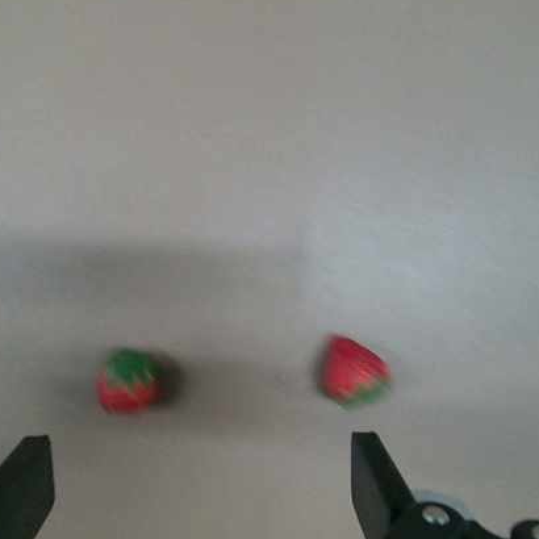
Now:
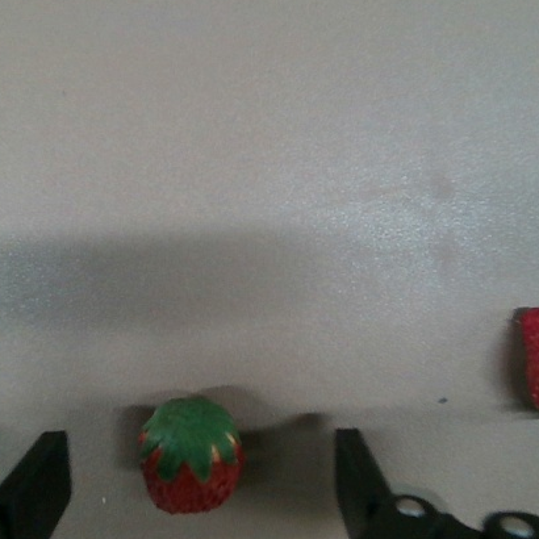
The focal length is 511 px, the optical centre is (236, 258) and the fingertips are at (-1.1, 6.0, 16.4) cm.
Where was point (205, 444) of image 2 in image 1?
[135, 375]
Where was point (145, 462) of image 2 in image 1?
[101, 380]
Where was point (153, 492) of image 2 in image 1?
[101, 400]
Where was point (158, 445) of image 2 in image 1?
[110, 372]
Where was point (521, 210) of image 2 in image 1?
[343, 277]
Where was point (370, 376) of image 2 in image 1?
[240, 356]
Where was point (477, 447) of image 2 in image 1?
[291, 408]
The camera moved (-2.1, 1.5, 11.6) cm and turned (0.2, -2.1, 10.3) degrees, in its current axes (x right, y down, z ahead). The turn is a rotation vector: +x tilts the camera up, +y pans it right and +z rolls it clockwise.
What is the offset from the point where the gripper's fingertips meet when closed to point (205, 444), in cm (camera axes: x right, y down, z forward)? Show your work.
Match in image 1: (135, 375)
Lens distortion: small
Without the rotation = (135, 375) rotated by (-0.2, 2.1, -10.3) degrees = (177, 391)
Shift in y = 391 - 444 = -53 px
Pixels from centre = 391 - 258 = 133 px
Depth = (focal length × move down - pixels from centre × move ahead) / shift = (511 × 1.5 - 133 × 11.6) / (-53) = (766.5 - 1542.8) / (-53) = -776.3 / (-53) = 14.6 cm
Right of the camera = (x - centre x) × depth / focal length = (205 - 236) × 14.6 / 511 = -0.9 cm
Down from the camera = (y - centre y) × depth / focal length = (444 - 258) × 14.6 / 511 = 5.3 cm
From the fingertips = (right, down, depth) - fingertips = (-0.9, 5.3, 14.6) - (-1.1, 6.0, 16.4) = (0.2, -0.7, -1.8) cm
Would closing now pinch that exact spot? yes
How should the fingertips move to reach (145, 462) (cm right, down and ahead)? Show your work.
Match in image 1: (101, 380)
Lens distortion: small
Without the rotation = (101, 380) rotated by (-0.2, 2.1, -10.3) degrees = (145, 401)
Shift in y = 401 - 462 = -61 px
Pixels from centre = 401 - 258 = 143 px
Depth = (focal length × move down - pixels from centre × move ahead) / shift = (511 × 1.5 - 143 × 11.6) / (-61) = (766.5 - 1658.8) / (-61) = -892.3 / (-61) = 14.6 cm
Right of the camera = (x - centre x) × depth / focal length = (145 - 236) × 14.6 / 511 = -2.6 cm
Down from the camera = (y - centre y) × depth / focal length = (462 - 258) × 14.6 / 511 = 5.8 cm
From the fingertips = (right, down, depth) - fingertips = (-2.6, 5.8, 14.6) - (-1.1, 6.0, 16.4) = (-1.5, -0.2, -1.8) cm
Would closing now pinch that exact spot? yes
